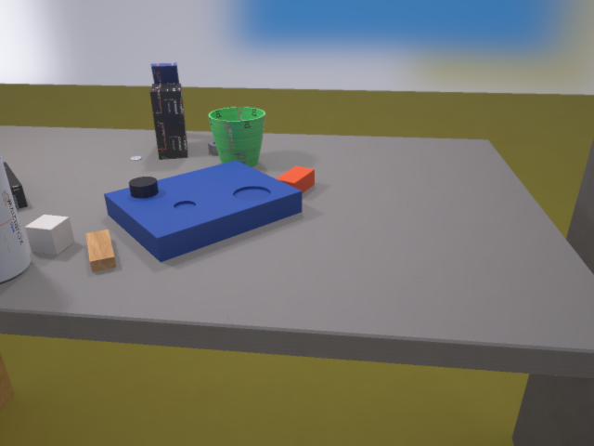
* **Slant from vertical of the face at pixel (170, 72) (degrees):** 33
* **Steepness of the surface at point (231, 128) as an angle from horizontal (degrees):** 84
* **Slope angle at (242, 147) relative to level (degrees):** 79
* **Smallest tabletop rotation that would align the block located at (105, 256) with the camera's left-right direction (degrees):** 66
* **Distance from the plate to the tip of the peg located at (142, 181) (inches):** 0.6
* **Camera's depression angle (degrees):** 27
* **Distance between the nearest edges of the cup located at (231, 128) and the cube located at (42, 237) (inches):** 10.5
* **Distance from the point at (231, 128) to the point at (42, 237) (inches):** 12.1
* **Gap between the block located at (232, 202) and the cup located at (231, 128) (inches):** 1.3
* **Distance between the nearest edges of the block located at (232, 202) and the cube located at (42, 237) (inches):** 2.2
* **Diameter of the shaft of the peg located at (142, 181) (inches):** 1.3
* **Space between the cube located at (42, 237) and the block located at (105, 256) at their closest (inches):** 0.7
